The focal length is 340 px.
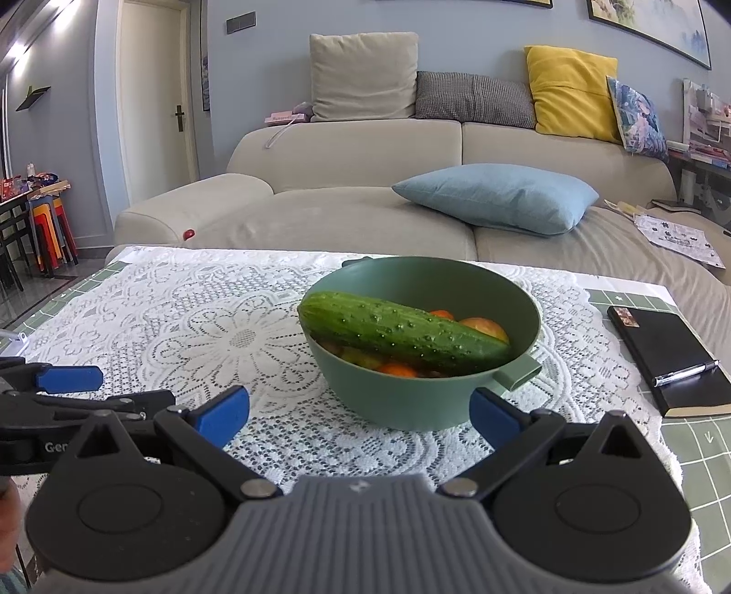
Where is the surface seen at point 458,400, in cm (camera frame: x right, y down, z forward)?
(6.2, 5.8, 20.5)

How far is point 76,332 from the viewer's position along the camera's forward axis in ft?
1.308

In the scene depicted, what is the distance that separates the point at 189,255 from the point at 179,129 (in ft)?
8.573

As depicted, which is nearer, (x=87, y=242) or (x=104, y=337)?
(x=104, y=337)

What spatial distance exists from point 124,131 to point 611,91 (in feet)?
9.645

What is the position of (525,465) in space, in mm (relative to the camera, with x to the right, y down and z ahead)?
(37, 35, 64)

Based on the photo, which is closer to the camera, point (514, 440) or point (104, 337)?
point (514, 440)

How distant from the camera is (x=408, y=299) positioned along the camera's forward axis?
0.360m

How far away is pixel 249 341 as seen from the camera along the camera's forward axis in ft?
1.217

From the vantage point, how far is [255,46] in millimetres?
1244

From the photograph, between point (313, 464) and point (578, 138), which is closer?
point (313, 464)

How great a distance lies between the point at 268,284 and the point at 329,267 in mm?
106

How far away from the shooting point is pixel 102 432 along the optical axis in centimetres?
6.6

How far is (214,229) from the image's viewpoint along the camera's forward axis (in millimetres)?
821

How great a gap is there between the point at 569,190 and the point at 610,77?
88.6 cm

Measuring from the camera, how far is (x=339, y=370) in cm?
21.6

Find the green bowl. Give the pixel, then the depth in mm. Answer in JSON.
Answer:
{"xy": [411, 393], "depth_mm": 200}

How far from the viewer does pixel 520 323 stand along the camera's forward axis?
0.891 ft
